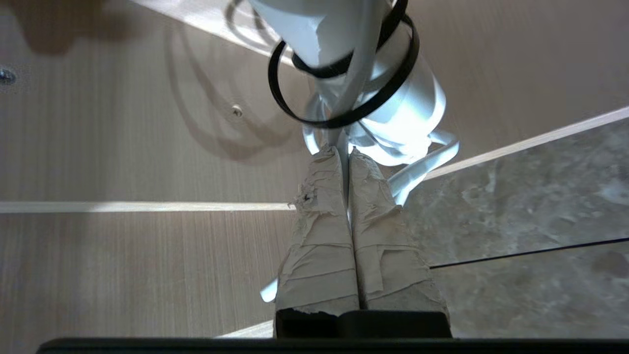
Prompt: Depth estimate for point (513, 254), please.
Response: 28.3 centimeters

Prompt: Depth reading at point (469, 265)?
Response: 30.3 centimeters

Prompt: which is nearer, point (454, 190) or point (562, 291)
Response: point (562, 291)

